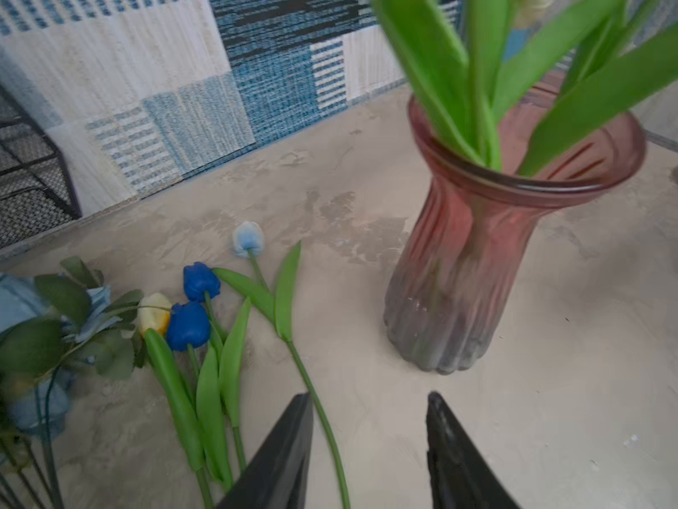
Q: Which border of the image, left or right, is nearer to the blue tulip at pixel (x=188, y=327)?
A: left
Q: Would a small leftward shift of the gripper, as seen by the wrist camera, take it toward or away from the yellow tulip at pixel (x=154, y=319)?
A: toward
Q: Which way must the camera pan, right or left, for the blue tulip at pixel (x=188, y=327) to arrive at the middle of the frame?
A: left
